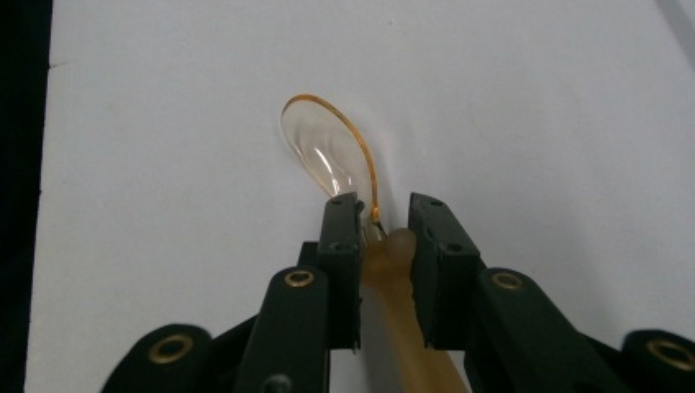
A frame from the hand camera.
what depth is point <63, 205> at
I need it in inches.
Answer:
Close to 4.5 in.
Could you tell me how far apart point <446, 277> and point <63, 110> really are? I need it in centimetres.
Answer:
14.1 cm or so.
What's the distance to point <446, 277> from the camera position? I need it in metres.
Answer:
Point <446, 277> sits about 0.070 m away.
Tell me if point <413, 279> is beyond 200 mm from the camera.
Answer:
No.
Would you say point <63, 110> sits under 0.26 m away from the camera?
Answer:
Yes.
